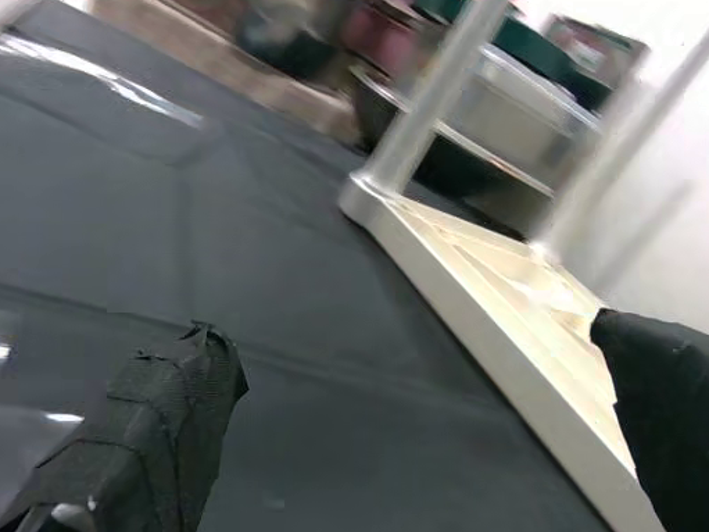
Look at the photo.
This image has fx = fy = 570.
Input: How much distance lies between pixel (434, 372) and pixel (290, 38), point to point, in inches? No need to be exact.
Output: 35 inches
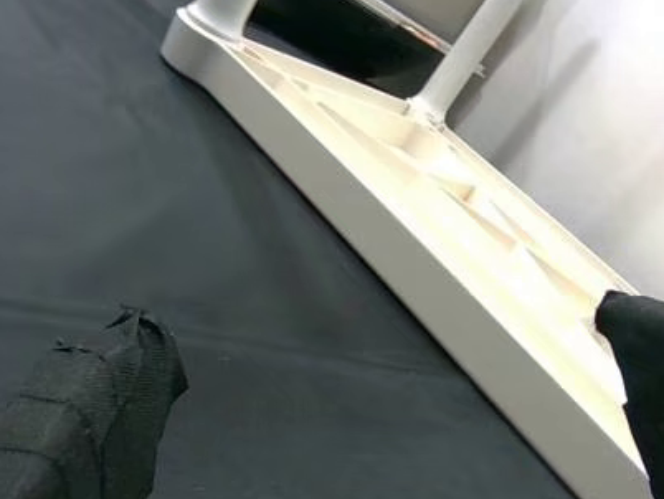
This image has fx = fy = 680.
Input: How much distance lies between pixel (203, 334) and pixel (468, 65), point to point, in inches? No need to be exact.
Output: 22 inches
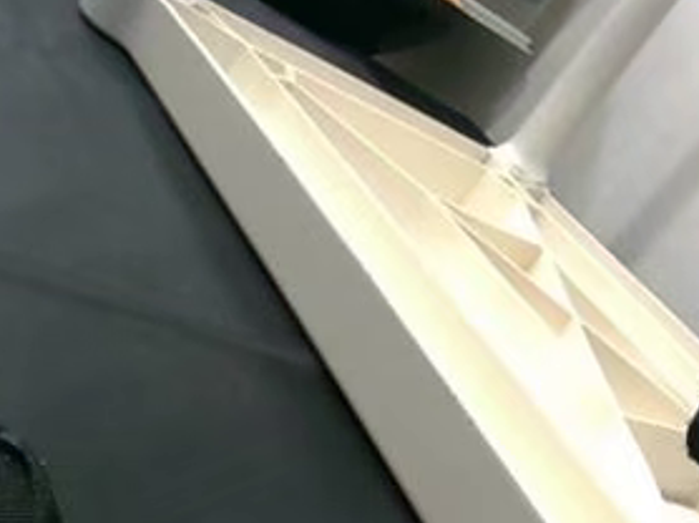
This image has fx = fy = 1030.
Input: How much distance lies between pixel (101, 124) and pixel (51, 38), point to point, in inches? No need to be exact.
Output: 3 inches
